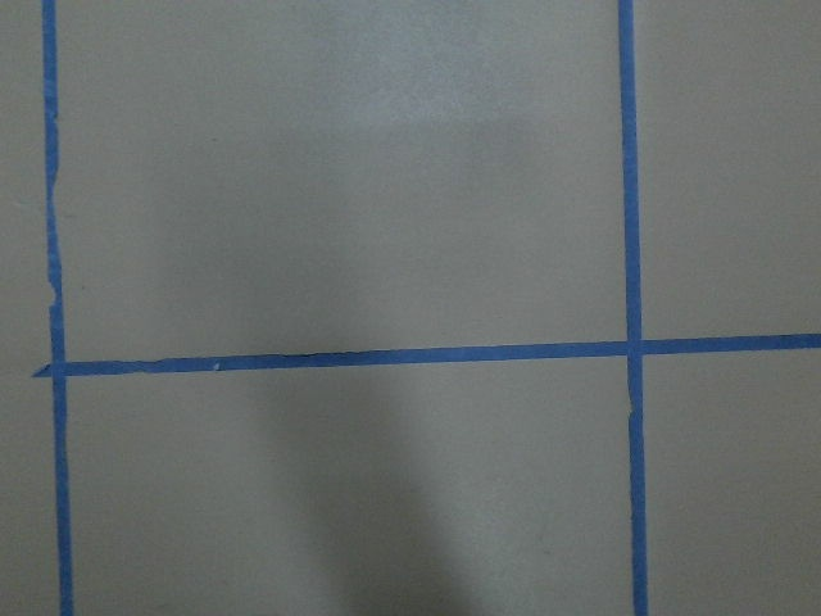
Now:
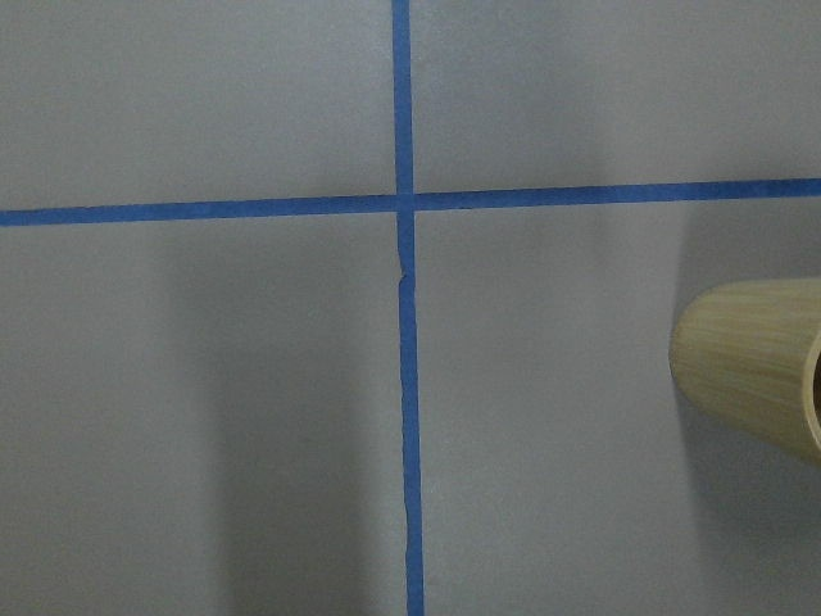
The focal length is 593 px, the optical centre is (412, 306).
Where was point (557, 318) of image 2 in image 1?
[766, 446]
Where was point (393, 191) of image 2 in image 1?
[622, 338]
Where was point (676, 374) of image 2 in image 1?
out of view
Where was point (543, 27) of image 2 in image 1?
[752, 200]
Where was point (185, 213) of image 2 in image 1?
[442, 357]
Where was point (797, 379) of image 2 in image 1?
out of view
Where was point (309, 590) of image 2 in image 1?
out of view
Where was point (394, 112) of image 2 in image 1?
[625, 271]
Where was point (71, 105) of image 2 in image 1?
[341, 265]
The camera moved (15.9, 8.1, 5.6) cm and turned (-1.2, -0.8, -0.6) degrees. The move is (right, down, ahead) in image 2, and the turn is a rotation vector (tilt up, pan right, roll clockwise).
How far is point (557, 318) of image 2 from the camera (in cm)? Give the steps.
Same point in image 1: (766, 446)
Lens distortion: small
Corrected for the turn = (766, 446) rotated by (1.2, 0.8, 0.6) degrees = (774, 438)
Parallax in x = 774 - 557 = 217 px
Pixels from centre = 774 - 412 = 362 px
Depth = (focal length * move right - pixels from centre * move ahead) / parallax = (593 * 15.9 - 362 * 5.6) / 217 = (9428.7 - 2027.2) / 217 = 7401.5 / 217 = 34.1 cm
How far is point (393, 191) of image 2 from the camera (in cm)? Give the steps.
Same point in image 1: (622, 338)
Lens distortion: small
Corrected for the turn = (622, 338) rotated by (1.2, 0.8, 0.6) degrees = (631, 328)
Parallax in x = 631 - 393 = 238 px
Pixels from centre = 631 - 412 = 219 px
Depth = (focal length * move right - pixels from centre * move ahead) / parallax = (593 * 15.9 - 219 * 5.6) / 238 = (9428.7 - 1226.4) / 238 = 8202.3 / 238 = 34.5 cm
